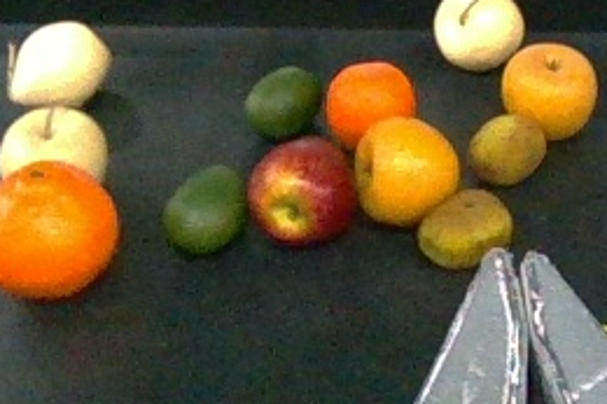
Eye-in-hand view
- How wide is the red apple @ (299, 194), so I know how far to open the claw? Give it in inches. No need to be exact. Leave out the unit.
= 3
- Camera-to-red apple @ (299, 194) range? Give it in inches. No need to be exact. Leave out the unit.
= 27
- From where this photo was taken, how far away is the orange @ (50, 220)? Give it in inches. No need to be exact. Leave out the unit.
= 25
